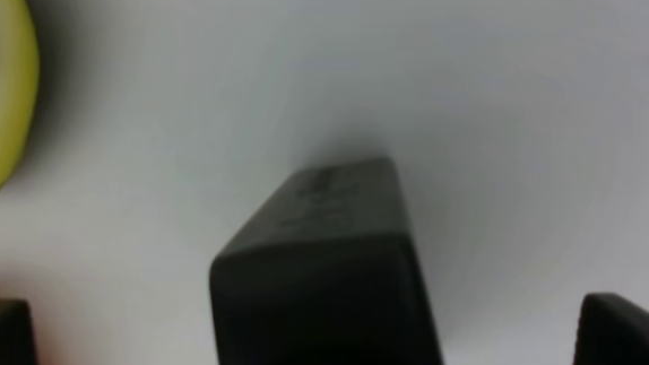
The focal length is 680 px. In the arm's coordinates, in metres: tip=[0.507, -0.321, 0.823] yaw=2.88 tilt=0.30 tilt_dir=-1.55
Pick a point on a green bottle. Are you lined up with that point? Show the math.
Green bottle: pixel (322, 290)
Spot straight below the gripper: (312, 335)
Gap right in the picture ≈ 0.003 m
Gap up in the picture ≈ 0.013 m
Picture right, in the arm's axes = (cos(yaw), sin(yaw)) = (cos(2.88), sin(2.88)) = (-0.966, 0.259)
Picture up, in the arm's axes = (-sin(yaw), cos(yaw)) = (-0.259, -0.966)
Move = gap right × picture right + gap up × picture up = 0.003 × (-0.966, 0.259) + 0.013 × (-0.259, -0.966) = (-0.006, -0.012) m
Target = tip + move = (0.507, -0.321) + (-0.006, -0.012) = (0.501, -0.333) m
Distance to move = √((-0.006)² + (-0.012)²) = 0.013 m
Lined up (within 0.02 m)? 0.013 < 0.02, so yes
